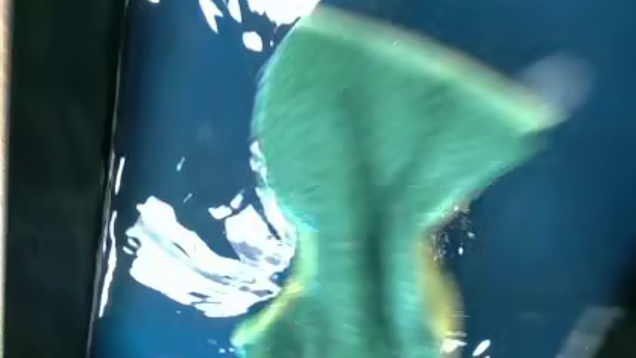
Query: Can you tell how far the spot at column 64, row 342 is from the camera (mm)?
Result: ~177 mm.
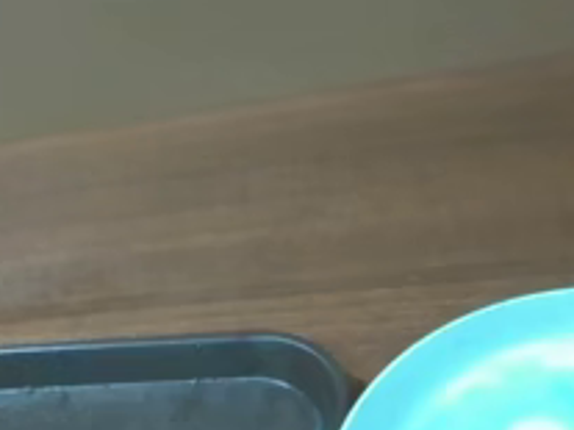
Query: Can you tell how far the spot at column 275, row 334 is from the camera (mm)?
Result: ~390 mm.
